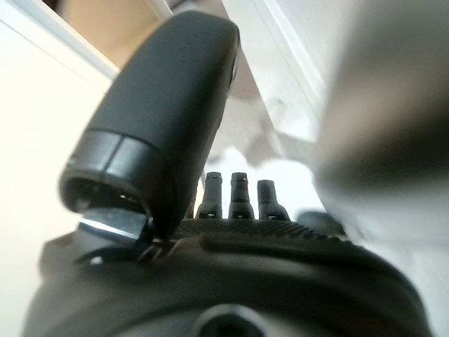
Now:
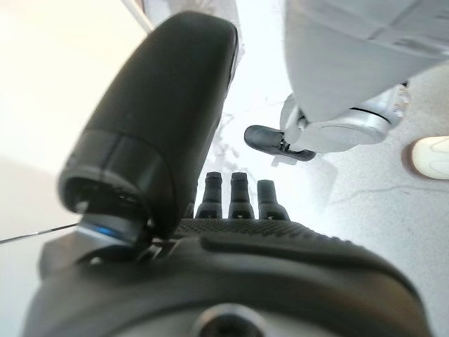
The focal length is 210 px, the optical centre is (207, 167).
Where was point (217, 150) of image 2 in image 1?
hidden
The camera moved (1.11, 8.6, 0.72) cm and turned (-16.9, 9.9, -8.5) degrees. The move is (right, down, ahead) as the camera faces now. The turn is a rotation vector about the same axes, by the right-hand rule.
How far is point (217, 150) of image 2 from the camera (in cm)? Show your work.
Same point in image 1: hidden, so can't triangulate
Depth: about 81.4 cm
